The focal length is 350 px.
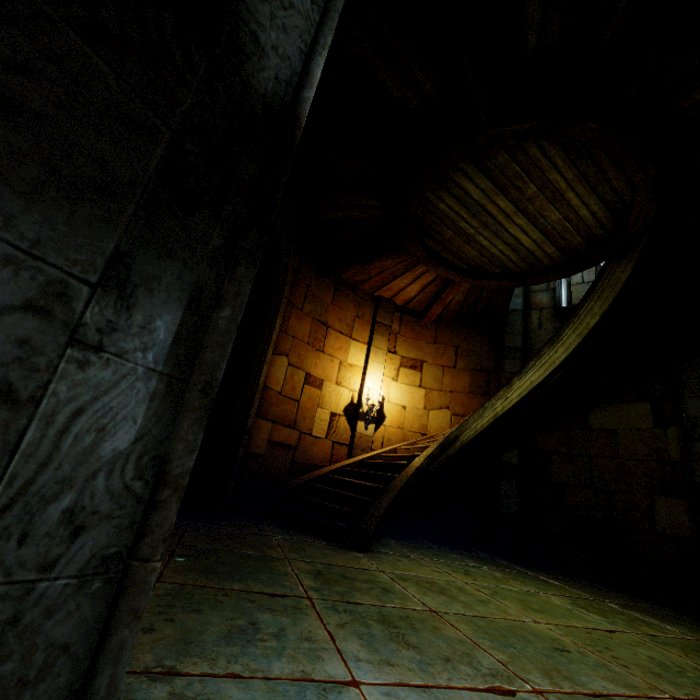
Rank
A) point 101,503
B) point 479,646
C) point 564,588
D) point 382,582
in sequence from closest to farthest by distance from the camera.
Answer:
point 101,503, point 479,646, point 382,582, point 564,588

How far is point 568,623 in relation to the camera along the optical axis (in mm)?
3449

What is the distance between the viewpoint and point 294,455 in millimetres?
7414

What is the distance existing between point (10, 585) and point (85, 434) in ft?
0.74

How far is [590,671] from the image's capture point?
7.99 ft

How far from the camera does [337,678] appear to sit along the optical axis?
5.70ft

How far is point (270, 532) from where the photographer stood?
16.5 feet

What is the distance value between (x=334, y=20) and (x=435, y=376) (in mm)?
8712

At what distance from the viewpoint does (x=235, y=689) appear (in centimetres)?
150

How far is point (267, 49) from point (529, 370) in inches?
258

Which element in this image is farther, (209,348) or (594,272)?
(594,272)

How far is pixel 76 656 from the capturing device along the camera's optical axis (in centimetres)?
59

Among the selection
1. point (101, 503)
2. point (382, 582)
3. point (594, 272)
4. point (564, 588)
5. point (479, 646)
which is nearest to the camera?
point (101, 503)

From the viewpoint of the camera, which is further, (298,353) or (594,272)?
(594,272)

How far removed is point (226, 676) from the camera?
1581 millimetres

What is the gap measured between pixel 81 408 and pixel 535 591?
5857mm

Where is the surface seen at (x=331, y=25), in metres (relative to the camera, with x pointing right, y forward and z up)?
(-0.06, 1.23, 1.14)

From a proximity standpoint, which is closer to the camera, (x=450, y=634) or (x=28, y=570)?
(x=28, y=570)

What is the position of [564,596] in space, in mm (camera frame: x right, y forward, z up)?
(2864, 4664, -3287)

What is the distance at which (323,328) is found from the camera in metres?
8.39

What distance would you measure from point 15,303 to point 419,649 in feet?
9.15

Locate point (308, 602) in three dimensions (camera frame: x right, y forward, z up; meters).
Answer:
(-0.31, 2.66, -1.92)

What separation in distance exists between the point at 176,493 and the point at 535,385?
6891 millimetres
